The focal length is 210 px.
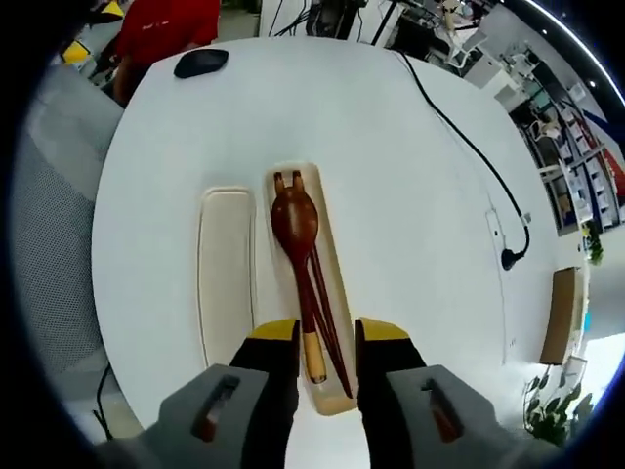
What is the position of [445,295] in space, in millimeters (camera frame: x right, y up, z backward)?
(148, -80, -208)

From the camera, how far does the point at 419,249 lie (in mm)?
215

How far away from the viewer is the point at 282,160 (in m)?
0.208

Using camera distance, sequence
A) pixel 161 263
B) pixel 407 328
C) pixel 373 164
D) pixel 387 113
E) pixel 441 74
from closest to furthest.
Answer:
pixel 161 263 → pixel 407 328 → pixel 373 164 → pixel 387 113 → pixel 441 74

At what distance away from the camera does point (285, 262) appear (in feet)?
0.588

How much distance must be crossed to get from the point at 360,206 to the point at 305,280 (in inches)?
3.79

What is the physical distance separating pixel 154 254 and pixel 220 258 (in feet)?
0.249

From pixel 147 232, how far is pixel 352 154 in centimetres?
24.3

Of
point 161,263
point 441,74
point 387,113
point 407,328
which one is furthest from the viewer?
point 441,74

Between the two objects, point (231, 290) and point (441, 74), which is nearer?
point (231, 290)

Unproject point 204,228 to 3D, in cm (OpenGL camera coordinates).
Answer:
(-11.1, 0.1, -17.2)

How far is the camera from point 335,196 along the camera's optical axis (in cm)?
20.9

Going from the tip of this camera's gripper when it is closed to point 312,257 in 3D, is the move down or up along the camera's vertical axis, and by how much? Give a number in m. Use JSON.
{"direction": "up", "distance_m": 0.031}

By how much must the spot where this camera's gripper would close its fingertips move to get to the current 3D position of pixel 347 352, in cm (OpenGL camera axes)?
(1.0, -5.3, -3.1)

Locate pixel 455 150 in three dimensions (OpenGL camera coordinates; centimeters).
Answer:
(22.8, 13.5, -28.4)

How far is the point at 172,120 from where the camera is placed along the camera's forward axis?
193 millimetres

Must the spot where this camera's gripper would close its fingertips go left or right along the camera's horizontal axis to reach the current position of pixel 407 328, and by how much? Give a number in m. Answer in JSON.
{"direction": "right", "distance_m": 0.079}

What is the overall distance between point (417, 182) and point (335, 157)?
11.0 centimetres

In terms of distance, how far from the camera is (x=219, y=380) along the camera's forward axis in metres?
0.050

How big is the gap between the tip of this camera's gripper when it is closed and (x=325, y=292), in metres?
0.046

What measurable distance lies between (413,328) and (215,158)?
0.282m

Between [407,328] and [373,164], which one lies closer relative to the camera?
[407,328]

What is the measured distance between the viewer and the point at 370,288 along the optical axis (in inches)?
7.55

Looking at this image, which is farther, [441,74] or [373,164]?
[441,74]

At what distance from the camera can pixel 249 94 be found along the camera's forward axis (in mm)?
226

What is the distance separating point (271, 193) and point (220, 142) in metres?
0.093

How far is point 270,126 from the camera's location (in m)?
0.217
